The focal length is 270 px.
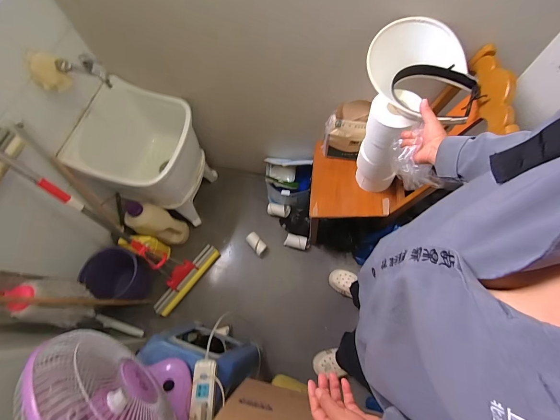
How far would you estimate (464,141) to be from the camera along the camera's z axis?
1.629 ft

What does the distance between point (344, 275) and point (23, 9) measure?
1.412m

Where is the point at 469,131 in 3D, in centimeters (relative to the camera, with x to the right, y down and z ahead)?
(47.7, -19.8, 68.8)

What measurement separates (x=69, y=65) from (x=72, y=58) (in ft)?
0.227

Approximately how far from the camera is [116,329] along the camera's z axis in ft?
3.882

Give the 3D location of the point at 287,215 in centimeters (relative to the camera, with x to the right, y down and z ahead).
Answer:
(3.9, 2.9, 142.4)

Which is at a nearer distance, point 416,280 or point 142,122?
point 416,280

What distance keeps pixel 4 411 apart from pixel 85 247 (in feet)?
1.948

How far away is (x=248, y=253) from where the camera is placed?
1.365 meters

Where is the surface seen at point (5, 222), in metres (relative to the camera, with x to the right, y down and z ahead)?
(-0.906, 0.042, 0.899)

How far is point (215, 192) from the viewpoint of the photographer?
61.91 inches

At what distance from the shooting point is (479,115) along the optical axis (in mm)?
663

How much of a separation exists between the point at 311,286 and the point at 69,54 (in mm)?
1297

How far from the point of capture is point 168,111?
1.189 metres

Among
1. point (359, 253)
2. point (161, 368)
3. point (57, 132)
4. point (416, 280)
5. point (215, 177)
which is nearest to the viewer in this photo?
point (416, 280)

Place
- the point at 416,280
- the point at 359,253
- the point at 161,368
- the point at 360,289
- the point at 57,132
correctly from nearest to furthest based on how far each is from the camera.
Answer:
the point at 416,280 → the point at 360,289 → the point at 161,368 → the point at 57,132 → the point at 359,253

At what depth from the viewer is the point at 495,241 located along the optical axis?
23.1 centimetres

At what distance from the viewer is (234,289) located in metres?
1.330

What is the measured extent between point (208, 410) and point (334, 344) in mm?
734

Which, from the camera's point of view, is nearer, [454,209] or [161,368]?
[454,209]

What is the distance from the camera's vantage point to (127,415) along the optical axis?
44.5cm

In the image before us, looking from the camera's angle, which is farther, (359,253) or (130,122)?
(359,253)

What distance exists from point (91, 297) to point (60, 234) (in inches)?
10.73
